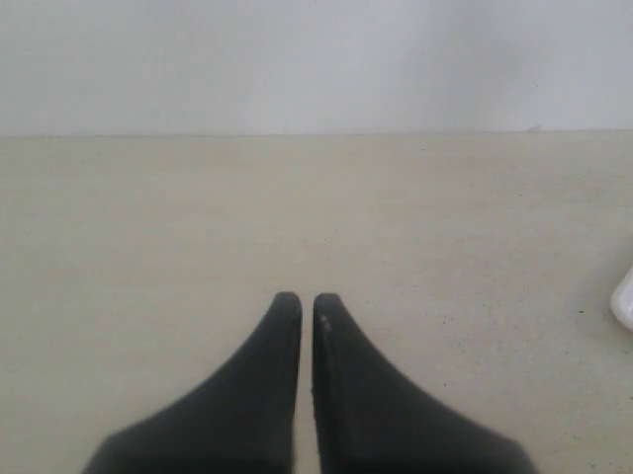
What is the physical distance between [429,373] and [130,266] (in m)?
0.272

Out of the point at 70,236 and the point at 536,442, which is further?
the point at 70,236

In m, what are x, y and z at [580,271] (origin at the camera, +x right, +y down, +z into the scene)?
(0.227, 0.048, 0.421)

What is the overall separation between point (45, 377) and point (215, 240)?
0.182 meters

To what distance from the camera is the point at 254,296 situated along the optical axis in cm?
40.0

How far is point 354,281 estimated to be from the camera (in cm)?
41.3

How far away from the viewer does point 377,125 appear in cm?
67.0

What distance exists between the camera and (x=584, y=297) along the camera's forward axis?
0.394 meters

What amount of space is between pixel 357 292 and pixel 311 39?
1.108 feet

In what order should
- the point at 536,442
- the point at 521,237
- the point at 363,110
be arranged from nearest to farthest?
the point at 536,442 → the point at 521,237 → the point at 363,110

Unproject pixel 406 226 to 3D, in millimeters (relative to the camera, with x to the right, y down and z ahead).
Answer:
(92, 11, 483)

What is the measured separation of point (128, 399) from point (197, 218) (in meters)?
0.216

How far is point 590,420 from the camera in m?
0.300

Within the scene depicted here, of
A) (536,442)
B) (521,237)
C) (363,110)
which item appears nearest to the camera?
(536,442)

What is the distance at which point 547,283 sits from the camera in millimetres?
408

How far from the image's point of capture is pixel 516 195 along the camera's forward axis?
1.743 ft

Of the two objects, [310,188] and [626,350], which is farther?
[310,188]

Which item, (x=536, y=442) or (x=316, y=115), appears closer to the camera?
(x=536, y=442)

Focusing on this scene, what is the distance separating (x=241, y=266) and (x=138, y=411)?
6.03 inches

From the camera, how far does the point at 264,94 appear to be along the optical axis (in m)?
0.635

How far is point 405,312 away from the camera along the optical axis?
0.381 metres

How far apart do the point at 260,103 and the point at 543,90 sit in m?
0.369

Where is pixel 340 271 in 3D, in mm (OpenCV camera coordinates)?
(23, 49, 425)
